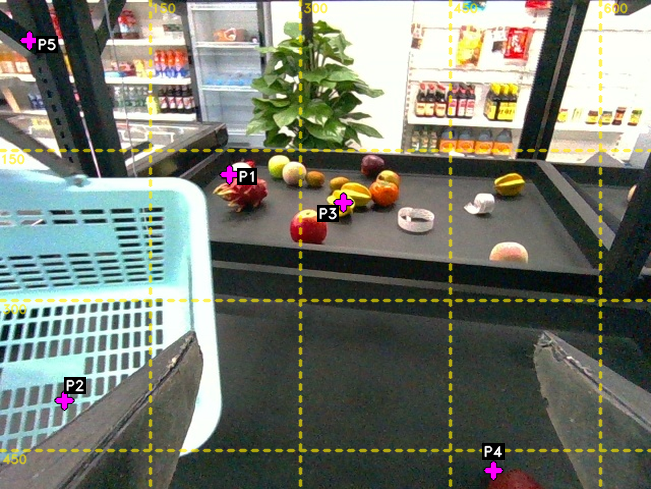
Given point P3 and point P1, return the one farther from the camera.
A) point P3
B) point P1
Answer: B
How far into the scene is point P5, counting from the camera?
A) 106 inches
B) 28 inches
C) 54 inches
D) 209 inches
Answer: B
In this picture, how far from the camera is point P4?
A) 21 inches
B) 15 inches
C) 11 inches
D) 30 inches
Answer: A
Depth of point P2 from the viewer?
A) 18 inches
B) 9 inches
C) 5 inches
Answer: A
